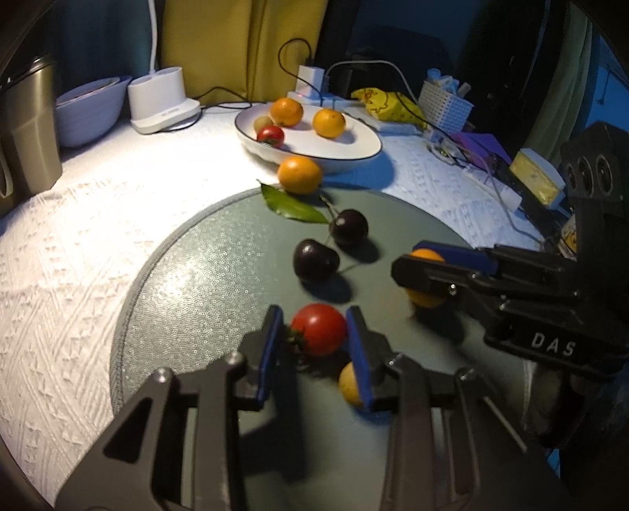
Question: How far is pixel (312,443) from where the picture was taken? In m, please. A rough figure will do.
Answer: 0.09 m.

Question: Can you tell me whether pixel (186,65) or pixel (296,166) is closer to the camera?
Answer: Pixel (296,166).

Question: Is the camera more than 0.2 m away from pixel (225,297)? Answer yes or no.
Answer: No.

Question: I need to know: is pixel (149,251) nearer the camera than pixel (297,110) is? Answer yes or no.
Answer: Yes.

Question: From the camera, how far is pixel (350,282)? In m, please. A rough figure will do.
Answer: 0.16 m.

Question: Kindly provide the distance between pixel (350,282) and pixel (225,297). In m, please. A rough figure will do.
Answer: 0.08 m.

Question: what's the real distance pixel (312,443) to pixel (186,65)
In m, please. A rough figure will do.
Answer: 0.48 m.

